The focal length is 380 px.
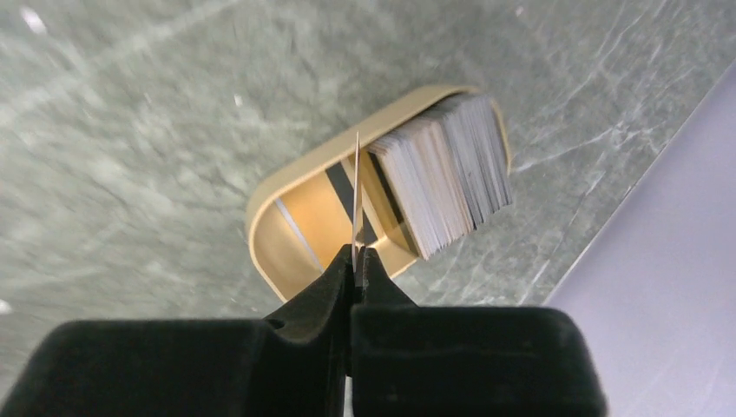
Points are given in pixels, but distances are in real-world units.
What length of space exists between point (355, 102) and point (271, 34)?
6.8cm

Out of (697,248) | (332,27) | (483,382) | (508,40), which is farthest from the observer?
(697,248)

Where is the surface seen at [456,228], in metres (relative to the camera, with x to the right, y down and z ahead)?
(0.057, 0.015, 0.265)

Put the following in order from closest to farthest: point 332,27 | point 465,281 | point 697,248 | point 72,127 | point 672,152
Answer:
1. point 72,127
2. point 332,27
3. point 465,281
4. point 697,248
5. point 672,152

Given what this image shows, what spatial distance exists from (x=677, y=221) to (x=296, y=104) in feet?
1.48

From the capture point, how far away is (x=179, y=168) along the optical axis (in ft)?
0.75

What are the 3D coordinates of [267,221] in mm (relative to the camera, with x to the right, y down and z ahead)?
(-73, 10, 257)

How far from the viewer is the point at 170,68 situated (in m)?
0.21

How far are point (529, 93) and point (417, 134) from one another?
14.5 cm

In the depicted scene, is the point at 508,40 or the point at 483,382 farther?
the point at 508,40

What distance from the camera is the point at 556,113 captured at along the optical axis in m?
0.34

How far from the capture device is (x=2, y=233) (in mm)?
204

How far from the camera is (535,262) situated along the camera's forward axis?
402 millimetres

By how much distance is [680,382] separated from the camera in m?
0.36

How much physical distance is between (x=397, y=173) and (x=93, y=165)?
17.5cm

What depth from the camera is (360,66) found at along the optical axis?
0.25 metres

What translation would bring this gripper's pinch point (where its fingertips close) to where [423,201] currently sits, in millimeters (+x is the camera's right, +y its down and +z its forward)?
(38, -22, 99)

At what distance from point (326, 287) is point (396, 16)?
0.21 m

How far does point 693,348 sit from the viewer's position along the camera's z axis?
0.36 meters

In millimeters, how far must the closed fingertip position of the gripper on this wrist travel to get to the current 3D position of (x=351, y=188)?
129

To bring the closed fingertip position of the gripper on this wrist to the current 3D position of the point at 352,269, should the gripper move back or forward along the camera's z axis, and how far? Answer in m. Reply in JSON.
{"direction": "back", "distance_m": 0.033}

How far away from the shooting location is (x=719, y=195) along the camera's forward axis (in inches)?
16.35

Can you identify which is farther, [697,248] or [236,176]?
[697,248]

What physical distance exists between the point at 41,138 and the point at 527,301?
17.18 inches

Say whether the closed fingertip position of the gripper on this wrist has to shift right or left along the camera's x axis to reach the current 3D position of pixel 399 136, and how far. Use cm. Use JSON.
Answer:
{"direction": "right", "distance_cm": 2.1}

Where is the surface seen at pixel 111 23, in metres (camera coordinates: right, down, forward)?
(-0.135, -0.094, 0.191)

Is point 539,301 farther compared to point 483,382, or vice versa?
point 539,301
